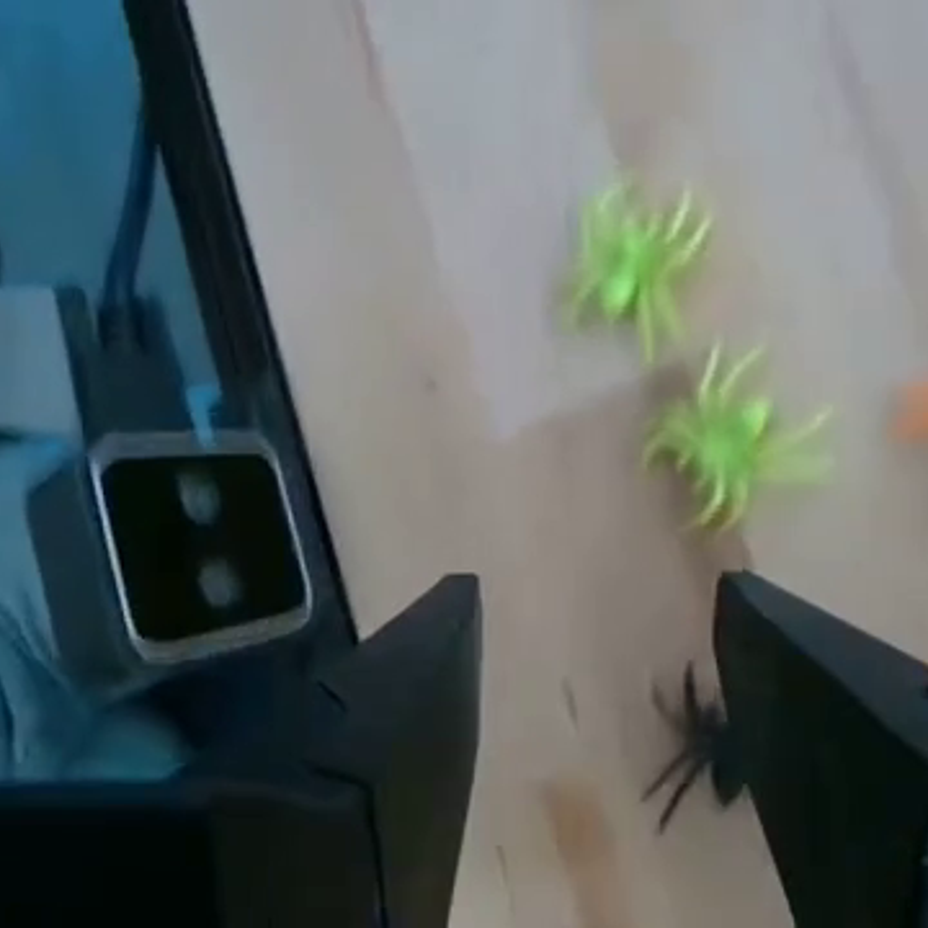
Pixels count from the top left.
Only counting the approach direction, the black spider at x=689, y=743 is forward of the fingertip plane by 3 centimeters.
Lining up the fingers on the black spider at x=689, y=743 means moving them 2 centimeters right and 5 centimeters down.
